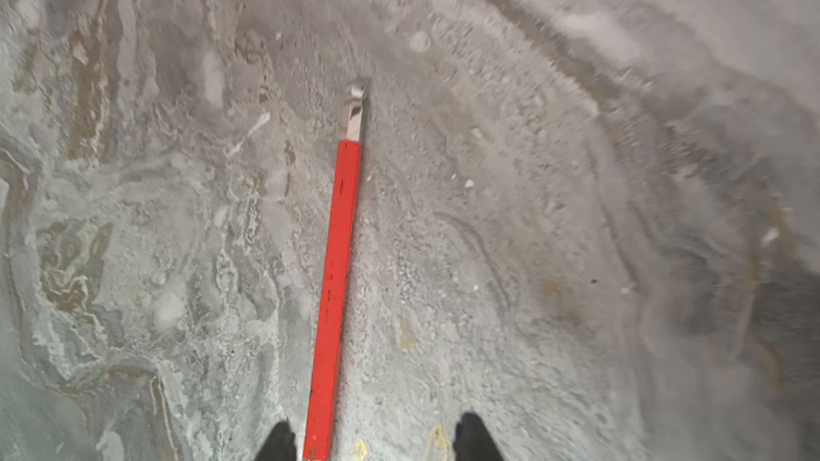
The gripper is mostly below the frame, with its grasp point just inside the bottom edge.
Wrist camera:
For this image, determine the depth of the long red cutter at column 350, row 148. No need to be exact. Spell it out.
Two hundred twenty-four millimetres
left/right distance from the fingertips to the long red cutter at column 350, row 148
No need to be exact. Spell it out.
Left five millimetres
